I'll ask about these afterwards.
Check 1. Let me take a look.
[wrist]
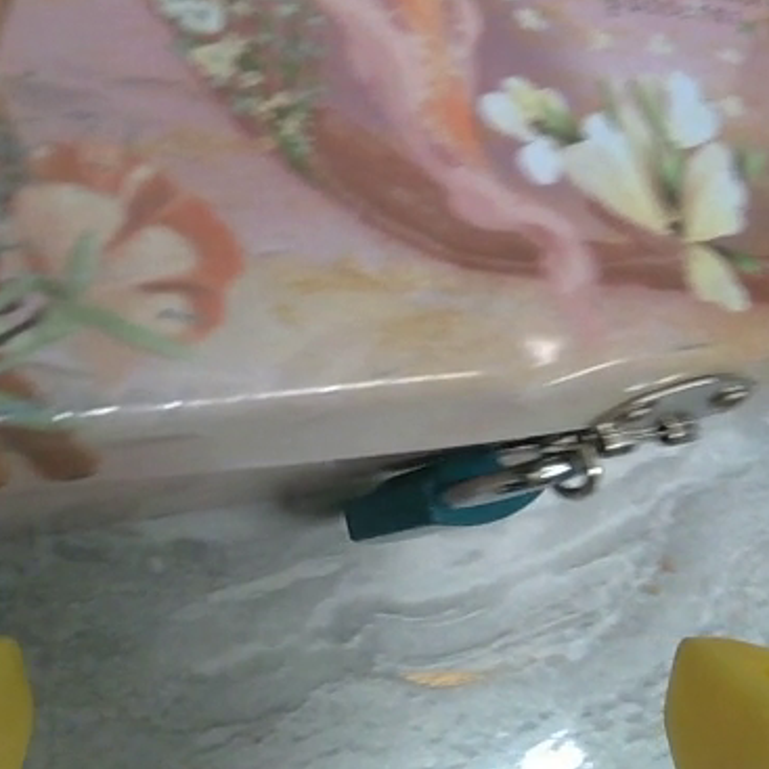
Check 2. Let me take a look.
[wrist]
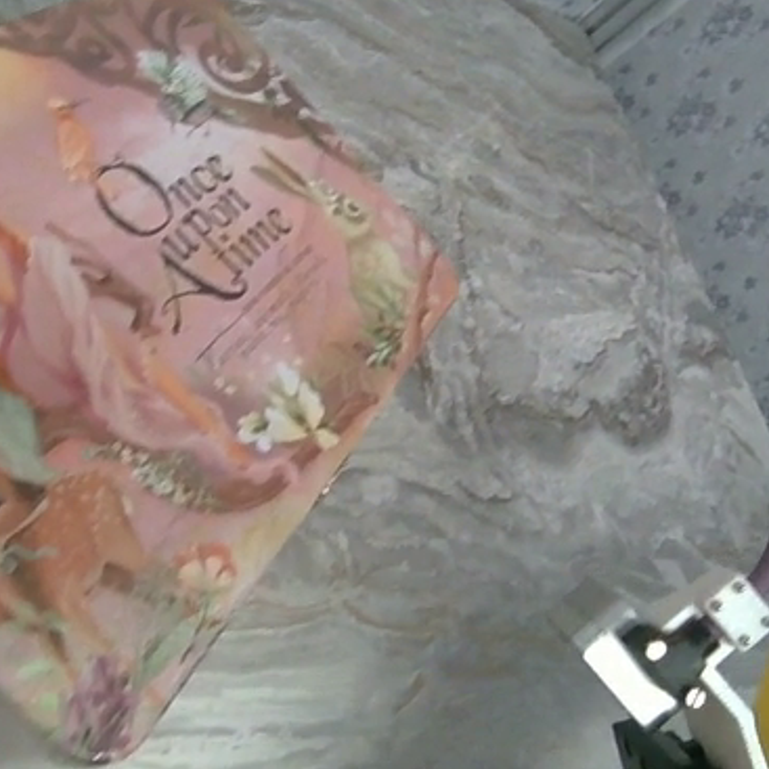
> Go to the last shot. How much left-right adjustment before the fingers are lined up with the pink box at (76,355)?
left by 7.2 centimetres
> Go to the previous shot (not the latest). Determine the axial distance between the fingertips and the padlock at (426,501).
roughly 3.7 centimetres
